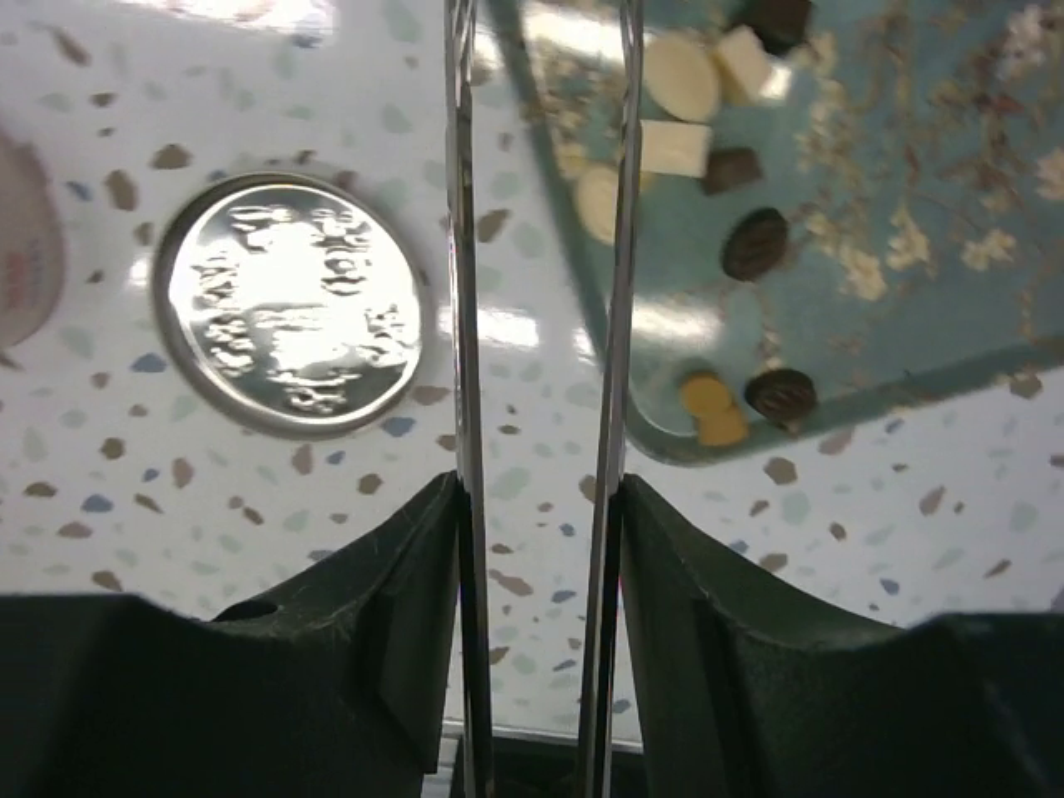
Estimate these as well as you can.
Q1. Tell me the width of the lid near x=286, y=291 in the real world.
A1. Approximately 135 mm

Q2. How about the chocolate near x=755, y=245, does it exceed 58 mm across?
A2. No

Q3. i need the depth for the lid near x=286, y=291
A3. Approximately 328 mm

Q4. What's the straight distance from the chocolate near x=755, y=245 over to the tray near x=906, y=140?
A4. Approximately 83 mm

